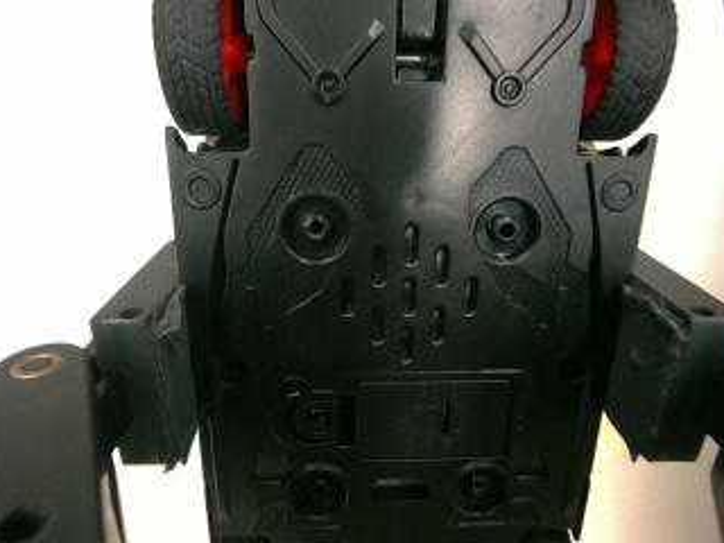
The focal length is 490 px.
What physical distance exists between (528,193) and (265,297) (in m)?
0.046

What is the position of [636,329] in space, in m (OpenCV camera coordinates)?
(0.044, 0.009, 0.079)

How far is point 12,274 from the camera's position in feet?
0.751

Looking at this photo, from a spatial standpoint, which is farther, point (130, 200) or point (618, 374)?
point (130, 200)

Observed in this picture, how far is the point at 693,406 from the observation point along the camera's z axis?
7.4 cm

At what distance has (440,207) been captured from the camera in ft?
0.257

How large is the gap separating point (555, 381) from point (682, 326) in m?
0.022

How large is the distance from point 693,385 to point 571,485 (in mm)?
30

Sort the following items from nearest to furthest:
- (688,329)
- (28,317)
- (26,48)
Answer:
(688,329) → (28,317) → (26,48)

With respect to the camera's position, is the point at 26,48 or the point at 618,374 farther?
the point at 26,48

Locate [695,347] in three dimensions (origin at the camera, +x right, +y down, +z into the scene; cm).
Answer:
(4.8, 1.1, 7.1)

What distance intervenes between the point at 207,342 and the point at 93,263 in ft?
0.597

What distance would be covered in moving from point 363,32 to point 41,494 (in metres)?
0.070

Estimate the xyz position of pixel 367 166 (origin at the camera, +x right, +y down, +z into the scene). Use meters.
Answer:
(0.001, -0.016, 0.077)

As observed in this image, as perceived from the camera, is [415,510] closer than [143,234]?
Yes

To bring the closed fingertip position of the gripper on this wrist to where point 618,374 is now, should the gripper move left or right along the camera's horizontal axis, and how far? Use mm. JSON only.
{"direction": "right", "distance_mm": 34}

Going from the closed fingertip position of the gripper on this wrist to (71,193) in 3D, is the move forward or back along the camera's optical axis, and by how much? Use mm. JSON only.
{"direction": "forward", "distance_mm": 127}

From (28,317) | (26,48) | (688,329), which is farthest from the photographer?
(26,48)

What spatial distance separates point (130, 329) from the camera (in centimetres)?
7.0

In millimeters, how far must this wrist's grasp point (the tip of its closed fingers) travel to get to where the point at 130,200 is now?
181

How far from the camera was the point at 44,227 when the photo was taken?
0.234 metres

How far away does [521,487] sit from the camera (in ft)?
0.293

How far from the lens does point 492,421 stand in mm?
86

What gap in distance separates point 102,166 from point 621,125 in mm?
238

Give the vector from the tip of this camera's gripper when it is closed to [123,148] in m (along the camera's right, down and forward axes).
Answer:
(-0.129, -0.064, 0.133)

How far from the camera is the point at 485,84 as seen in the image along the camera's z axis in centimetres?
7.4

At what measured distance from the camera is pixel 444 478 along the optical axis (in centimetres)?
8.8
